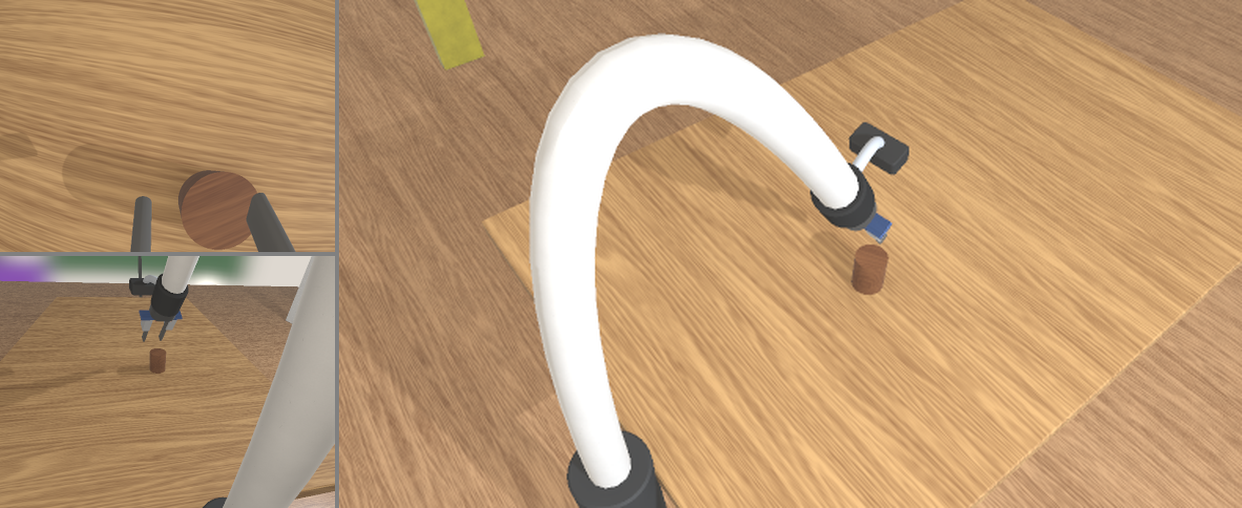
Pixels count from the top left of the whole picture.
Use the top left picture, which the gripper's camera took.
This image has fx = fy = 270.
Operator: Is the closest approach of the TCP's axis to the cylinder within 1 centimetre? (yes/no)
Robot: No.
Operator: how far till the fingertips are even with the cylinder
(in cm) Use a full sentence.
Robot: Along the tool axis, the cylinder sits beyond the tool tip by 2.6 centimetres.
